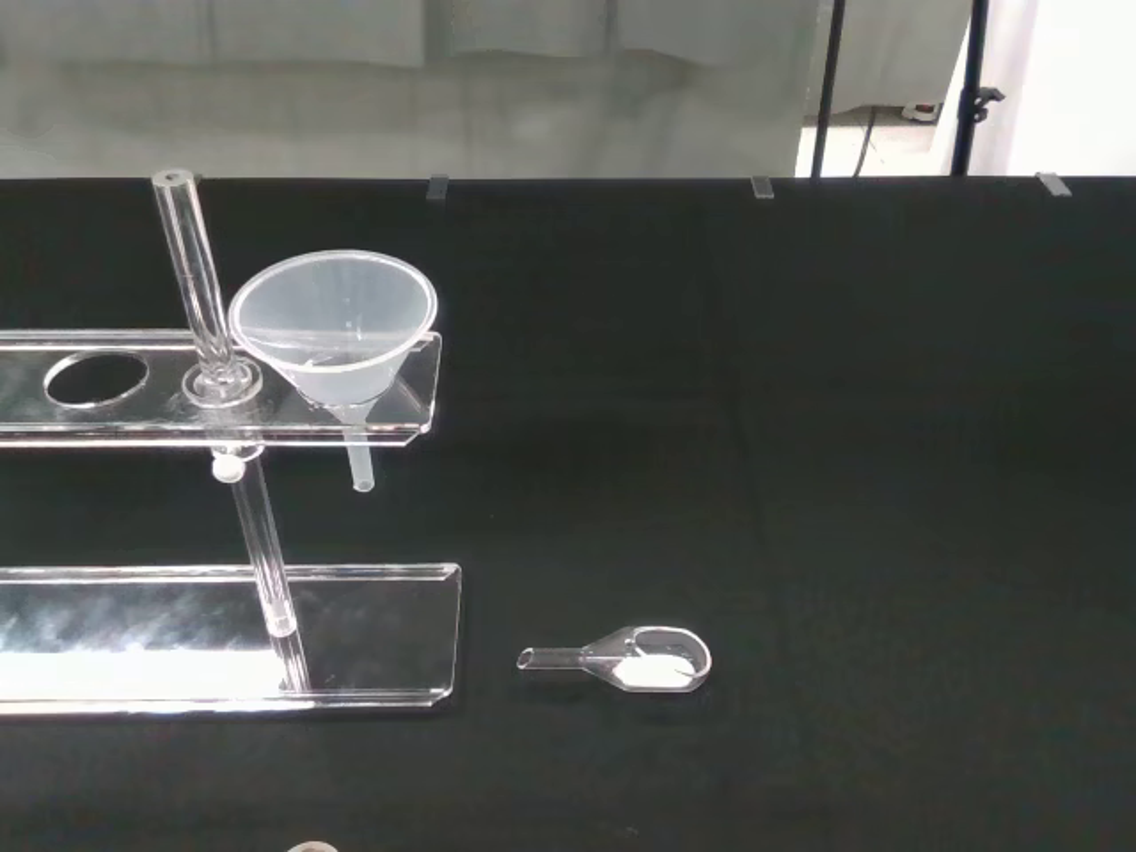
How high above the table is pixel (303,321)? 200 millimetres
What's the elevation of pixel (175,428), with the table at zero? 181 millimetres
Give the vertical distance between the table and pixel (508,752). 0 millimetres
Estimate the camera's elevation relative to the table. 496 millimetres
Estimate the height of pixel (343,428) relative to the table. 179 millimetres
